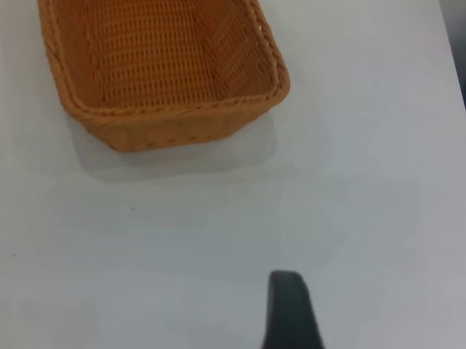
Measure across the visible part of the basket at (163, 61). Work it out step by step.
Actual size ≈ 19.9 cm
Edges: (50, 63), (284, 63)
Size in pixels = 284 - 50 = 234 px
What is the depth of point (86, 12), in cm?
57.1
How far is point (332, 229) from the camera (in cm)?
48.2
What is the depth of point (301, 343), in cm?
9.3
